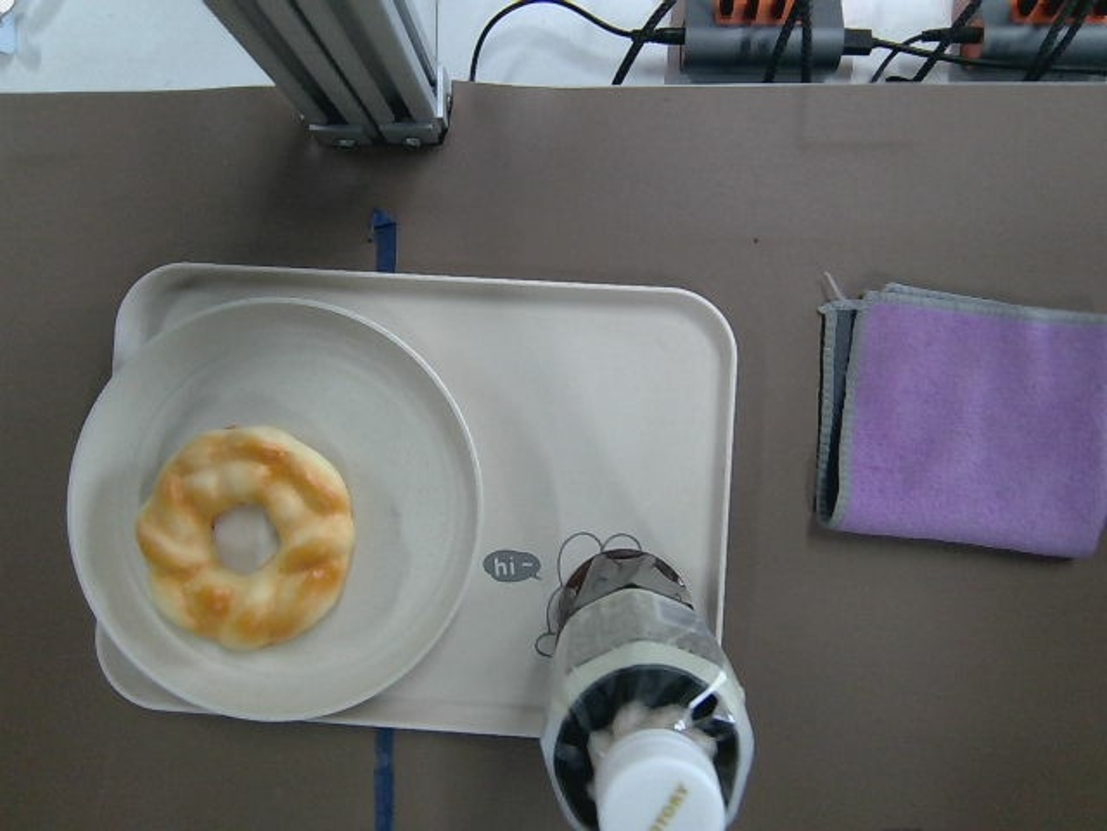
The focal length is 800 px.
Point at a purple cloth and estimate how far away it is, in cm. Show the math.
Pixel: (974, 433)
Endpoints: (952, 540), (980, 301)
Apparent span = sqrt((980 - 952)^2 + (540 - 301)^2) = 241 px
Real span: about 11.6 cm
Depth = focal length * real span / apparent span = 800 * 11.6 / 241 = 38.5 cm
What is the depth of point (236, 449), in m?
0.374
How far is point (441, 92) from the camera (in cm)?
37.7
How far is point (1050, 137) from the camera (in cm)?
39.6
